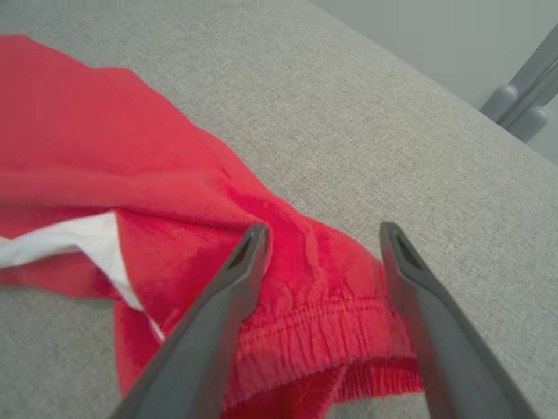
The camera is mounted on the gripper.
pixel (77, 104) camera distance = 15.2 cm.
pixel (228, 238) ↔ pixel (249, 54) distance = 18.5 cm.
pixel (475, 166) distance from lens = 20.3 cm.
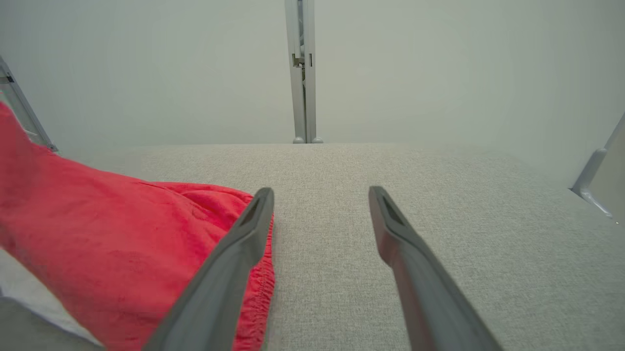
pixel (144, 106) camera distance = 81.7 cm.
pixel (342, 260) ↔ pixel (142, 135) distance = 94.7 cm.
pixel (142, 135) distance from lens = 87.5 cm.
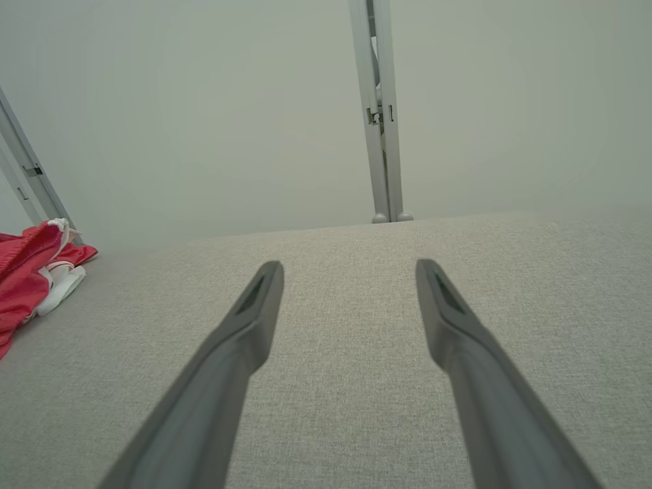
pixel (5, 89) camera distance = 91.5 cm.
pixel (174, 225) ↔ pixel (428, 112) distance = 78.8 cm.
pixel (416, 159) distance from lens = 79.7 cm.
